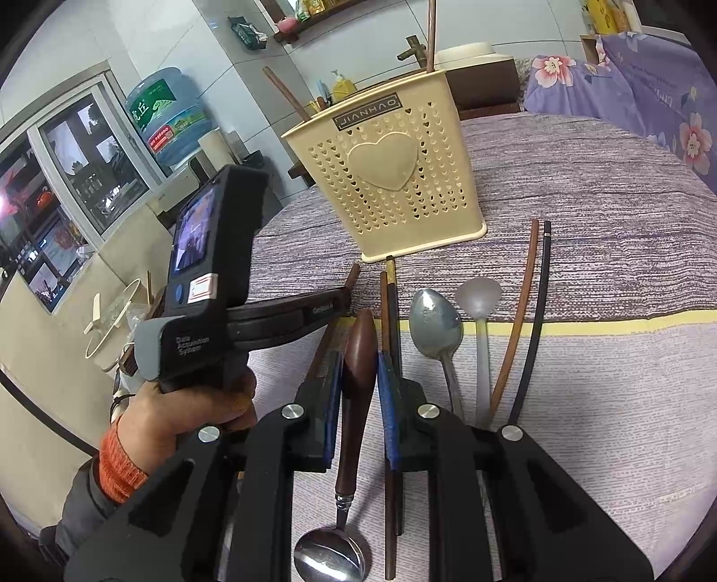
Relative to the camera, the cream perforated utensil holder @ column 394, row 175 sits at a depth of 211 millimeters.
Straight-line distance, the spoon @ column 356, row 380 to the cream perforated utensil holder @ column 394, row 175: 168 millimeters.
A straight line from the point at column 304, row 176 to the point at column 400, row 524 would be 1062 millimeters long.
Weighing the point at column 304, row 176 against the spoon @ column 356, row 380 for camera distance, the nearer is the spoon @ column 356, row 380.
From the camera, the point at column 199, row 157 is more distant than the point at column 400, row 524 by 625 millimeters.
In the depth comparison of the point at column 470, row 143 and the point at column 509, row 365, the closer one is the point at column 509, row 365.
